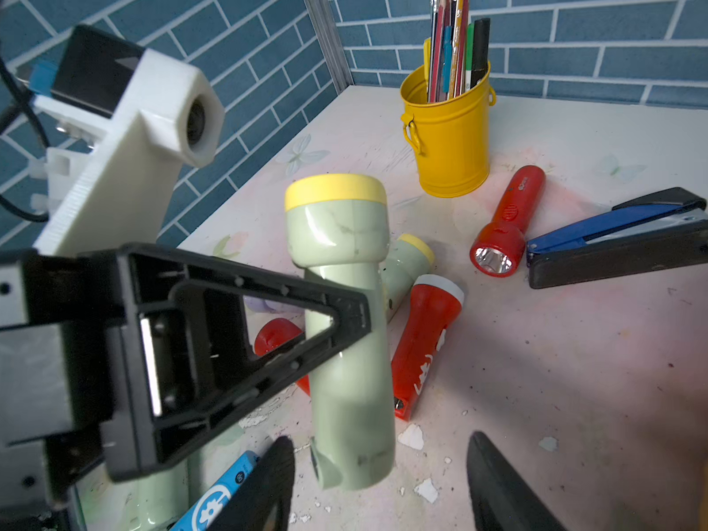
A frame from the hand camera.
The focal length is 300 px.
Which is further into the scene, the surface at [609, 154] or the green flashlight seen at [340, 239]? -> The surface at [609, 154].
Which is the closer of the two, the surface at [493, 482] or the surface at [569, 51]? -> The surface at [493, 482].
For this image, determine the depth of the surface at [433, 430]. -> About 24.0 cm.
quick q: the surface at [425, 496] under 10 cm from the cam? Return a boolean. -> False
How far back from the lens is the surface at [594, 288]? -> About 26.2 cm.
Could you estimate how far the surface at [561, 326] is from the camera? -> About 25.3 cm.
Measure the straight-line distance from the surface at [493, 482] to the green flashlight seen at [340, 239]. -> About 8.2 cm.
